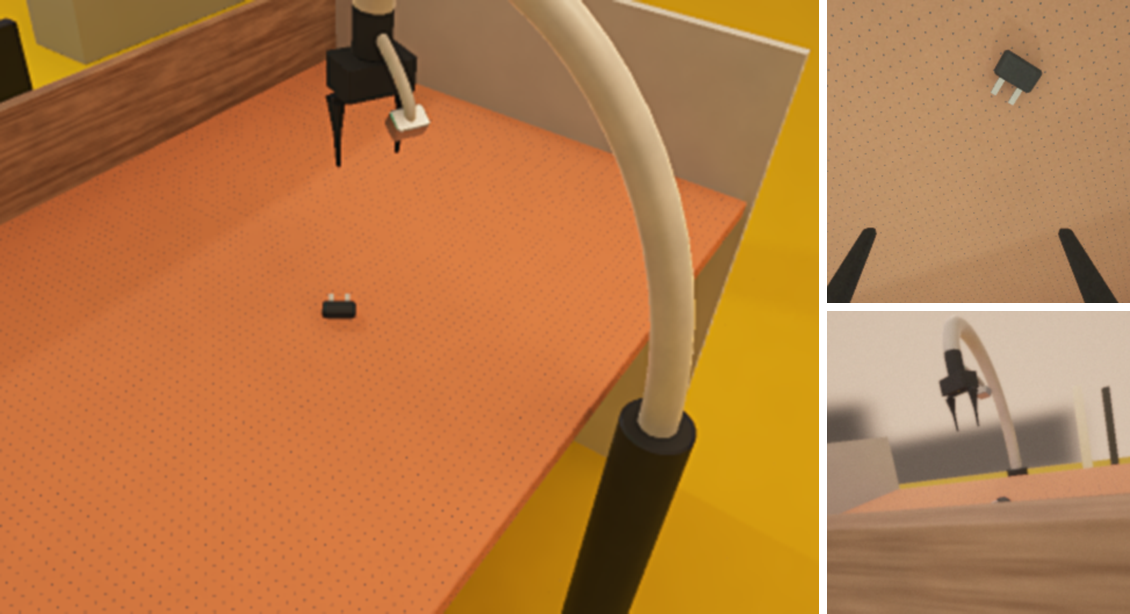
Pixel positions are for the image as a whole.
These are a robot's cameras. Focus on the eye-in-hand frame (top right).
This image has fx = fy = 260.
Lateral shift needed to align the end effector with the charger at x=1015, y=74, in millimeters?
48 millimeters to the right
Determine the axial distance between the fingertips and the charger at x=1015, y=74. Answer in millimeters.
roughly 193 millimeters
